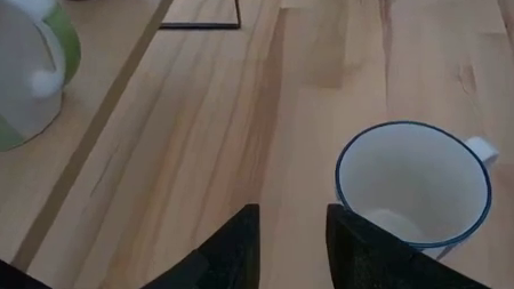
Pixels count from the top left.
### Bucketing x into two bins where bin 0 is the left half, which does the white handle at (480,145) fall in, column 1 or column 0?
A) column 1 B) column 0
A)

### From the camera's view, to sweep the white mug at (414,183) away from the gripper, do you sweep to the right?
A) yes B) no
A)

